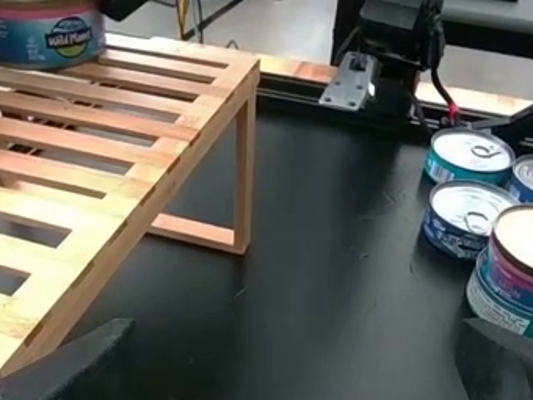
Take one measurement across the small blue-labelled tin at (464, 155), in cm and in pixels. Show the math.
Physical size: about 8.6 cm
Edges: (429, 154), (513, 158)
Size in the image = sqrt((513 - 429)^2 + (158 - 154)^2) = 84 px
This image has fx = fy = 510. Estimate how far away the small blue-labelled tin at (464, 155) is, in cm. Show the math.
Depth = focal length * physical size / size in the image = 510 * 8.6 / 84 = 52.2 cm
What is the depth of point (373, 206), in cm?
50.8
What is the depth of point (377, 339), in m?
0.38
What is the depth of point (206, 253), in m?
0.45
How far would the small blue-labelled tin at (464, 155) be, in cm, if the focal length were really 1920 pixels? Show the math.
Depth = focal length * physical size / size in the image = 1920 * 8.6 / 84 = 196.6 cm
